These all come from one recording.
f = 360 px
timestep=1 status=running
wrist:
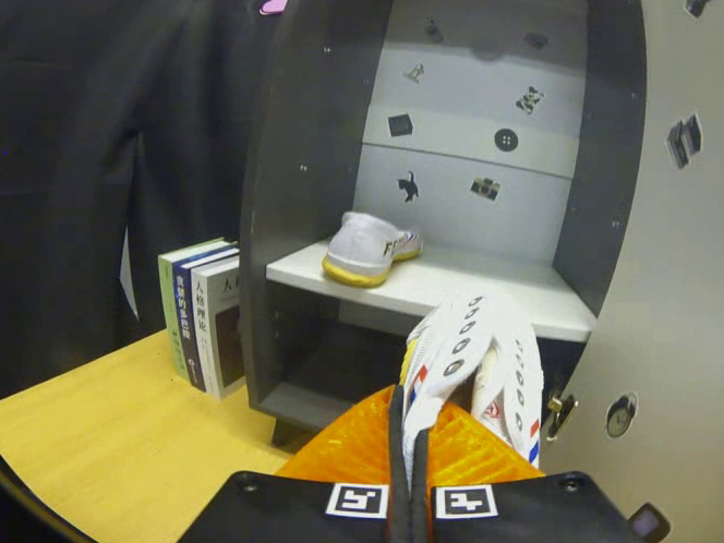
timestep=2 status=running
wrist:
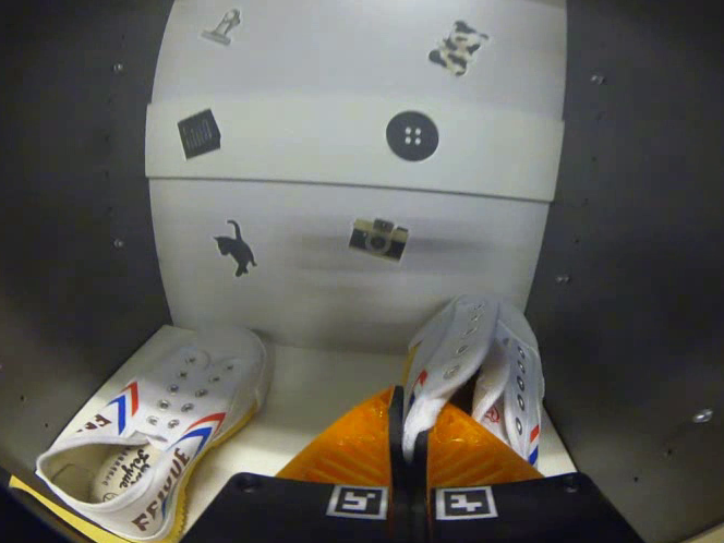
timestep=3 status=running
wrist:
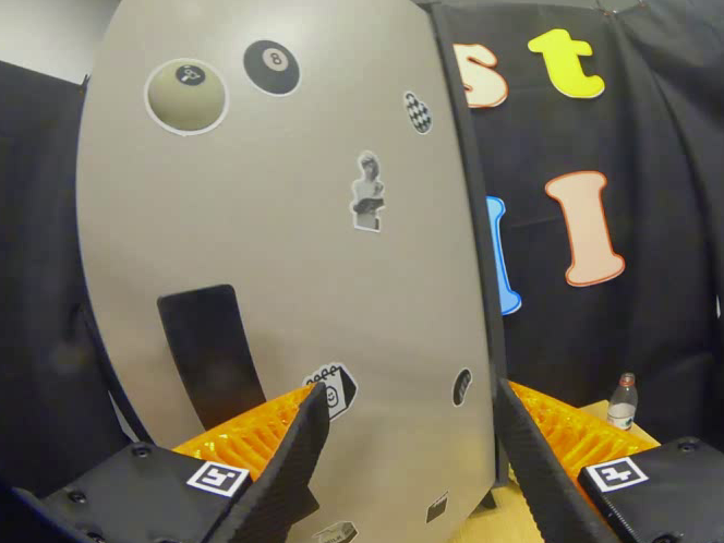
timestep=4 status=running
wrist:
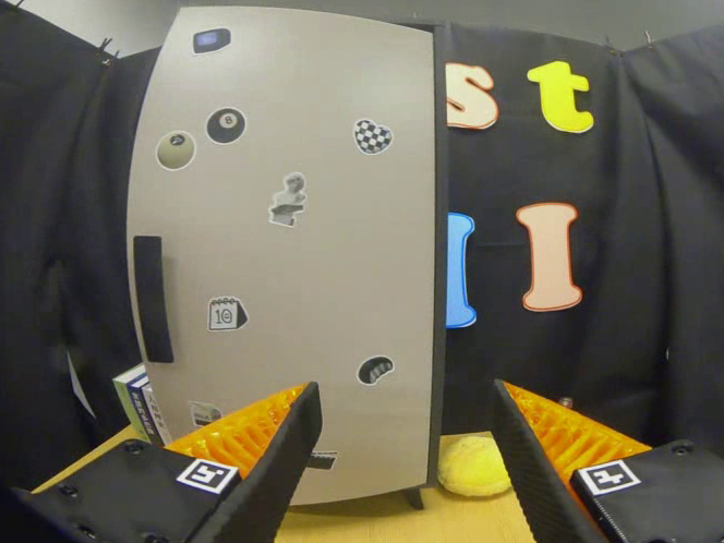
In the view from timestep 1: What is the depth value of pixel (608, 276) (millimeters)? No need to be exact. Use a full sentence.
The depth of pixel (608, 276) is 278 mm.
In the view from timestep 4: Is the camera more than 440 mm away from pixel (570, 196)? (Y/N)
Y
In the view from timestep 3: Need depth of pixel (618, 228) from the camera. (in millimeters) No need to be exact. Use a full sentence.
The distance from the camera to pixel (618, 228) comes out to 698 mm.
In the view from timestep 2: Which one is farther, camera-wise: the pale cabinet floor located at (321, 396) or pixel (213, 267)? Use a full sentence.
Comparing the pale cabinet floor located at (321, 396) with pixel (213, 267), the object at greater depth is pixel (213, 267).
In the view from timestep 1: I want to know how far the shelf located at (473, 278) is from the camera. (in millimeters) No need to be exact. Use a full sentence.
By my estimate, the shelf located at (473, 278) is 399 mm from the camera.
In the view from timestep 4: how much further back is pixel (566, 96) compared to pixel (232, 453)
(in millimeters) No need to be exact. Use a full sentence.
The depth gap between pixel (232, 453) and the farther pixel (566, 96) is 678 mm.
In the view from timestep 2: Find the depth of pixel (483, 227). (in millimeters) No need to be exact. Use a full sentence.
Relative to the camera, pixel (483, 227) sits at a depth of 258 mm.
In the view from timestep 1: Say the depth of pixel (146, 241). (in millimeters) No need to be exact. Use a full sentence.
Pixel (146, 241) sits 765 mm from the camera.
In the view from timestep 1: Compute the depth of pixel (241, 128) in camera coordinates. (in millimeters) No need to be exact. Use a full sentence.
Seen from the camera, pixel (241, 128) lies at a depth of 672 mm.
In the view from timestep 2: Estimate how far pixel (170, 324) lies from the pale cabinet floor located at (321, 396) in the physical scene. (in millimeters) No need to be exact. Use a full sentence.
Measured in 3D, the distance from the pale cabinet floor located at (321, 396) to pixel (170, 324) is 186 mm.
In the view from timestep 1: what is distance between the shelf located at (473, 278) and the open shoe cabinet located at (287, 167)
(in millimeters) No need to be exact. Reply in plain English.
Straight-line distance, the shelf located at (473, 278) to the open shoe cabinet located at (287, 167): 251 mm.
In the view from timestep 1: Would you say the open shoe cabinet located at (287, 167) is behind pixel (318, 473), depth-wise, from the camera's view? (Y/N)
Y
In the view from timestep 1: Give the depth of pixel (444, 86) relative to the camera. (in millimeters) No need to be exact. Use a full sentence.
Relative to the camera, pixel (444, 86) sits at a depth of 487 mm.
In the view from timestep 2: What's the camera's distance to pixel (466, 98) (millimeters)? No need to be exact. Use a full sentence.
Relative to the camera, pixel (466, 98) sits at a depth of 220 mm.
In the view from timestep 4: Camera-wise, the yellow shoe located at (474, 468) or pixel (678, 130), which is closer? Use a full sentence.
Of the yellow shoe located at (474, 468) and pixel (678, 130), the shallower in depth is the yellow shoe located at (474, 468).
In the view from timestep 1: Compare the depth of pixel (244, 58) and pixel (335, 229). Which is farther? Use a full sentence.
Between pixel (244, 58) and pixel (335, 229), the object deeper in the scene is pixel (244, 58).
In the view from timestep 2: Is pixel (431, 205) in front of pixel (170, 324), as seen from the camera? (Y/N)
Y
